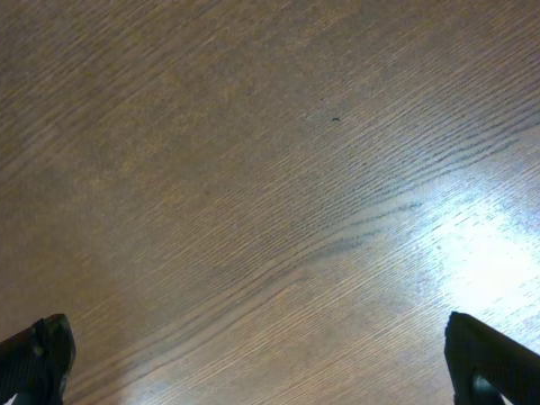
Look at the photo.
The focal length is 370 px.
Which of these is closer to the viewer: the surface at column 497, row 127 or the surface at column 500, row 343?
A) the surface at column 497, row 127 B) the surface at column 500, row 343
B
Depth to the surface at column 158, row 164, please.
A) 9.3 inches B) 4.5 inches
A
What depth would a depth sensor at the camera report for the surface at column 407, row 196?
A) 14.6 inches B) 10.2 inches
B
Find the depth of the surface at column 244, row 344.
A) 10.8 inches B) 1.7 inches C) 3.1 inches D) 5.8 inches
A
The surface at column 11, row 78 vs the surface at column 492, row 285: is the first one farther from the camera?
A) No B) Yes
A
